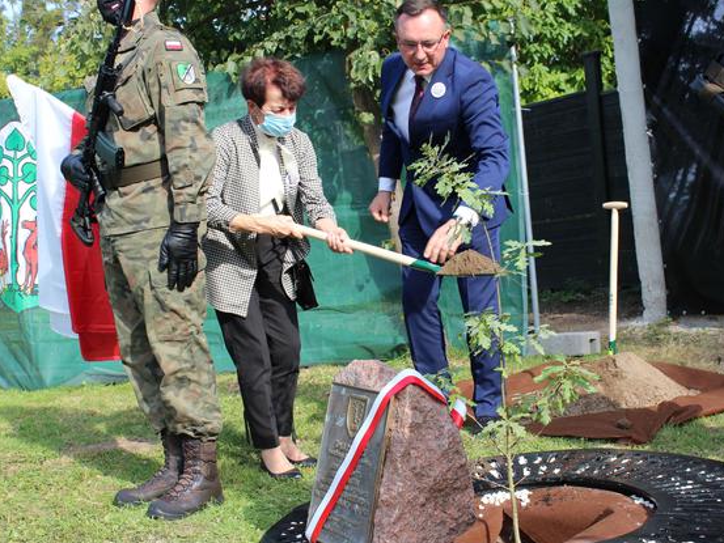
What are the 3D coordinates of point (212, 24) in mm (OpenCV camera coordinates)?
(-1210, -2006, 7449)

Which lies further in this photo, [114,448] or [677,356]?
[677,356]

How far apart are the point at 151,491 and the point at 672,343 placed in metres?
4.18

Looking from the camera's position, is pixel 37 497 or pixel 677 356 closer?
pixel 37 497

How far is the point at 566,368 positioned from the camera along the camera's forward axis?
99.3 inches

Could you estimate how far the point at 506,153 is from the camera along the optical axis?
159 inches

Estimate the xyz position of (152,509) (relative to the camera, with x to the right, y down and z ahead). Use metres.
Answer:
(-0.80, 0.91, 3.53)

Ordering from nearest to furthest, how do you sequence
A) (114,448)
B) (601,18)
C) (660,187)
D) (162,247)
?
(162,247), (114,448), (660,187), (601,18)

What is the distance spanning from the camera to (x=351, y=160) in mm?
6699

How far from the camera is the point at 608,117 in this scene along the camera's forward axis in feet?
29.7

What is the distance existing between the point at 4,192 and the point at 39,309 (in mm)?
985

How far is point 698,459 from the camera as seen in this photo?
289cm

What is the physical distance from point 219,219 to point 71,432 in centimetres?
221

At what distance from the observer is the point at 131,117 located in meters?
3.60

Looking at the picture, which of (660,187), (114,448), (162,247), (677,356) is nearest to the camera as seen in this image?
(162,247)

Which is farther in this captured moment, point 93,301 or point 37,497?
point 93,301

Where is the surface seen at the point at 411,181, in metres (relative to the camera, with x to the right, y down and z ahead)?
(0.22, -0.40, 4.09)

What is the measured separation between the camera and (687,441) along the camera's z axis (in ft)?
13.2

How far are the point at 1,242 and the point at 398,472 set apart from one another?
5.90m

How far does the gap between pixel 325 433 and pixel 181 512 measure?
1.22m

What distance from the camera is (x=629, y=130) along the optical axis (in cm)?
754

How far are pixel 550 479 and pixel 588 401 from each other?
6.79ft

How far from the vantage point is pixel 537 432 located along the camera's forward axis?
169 inches
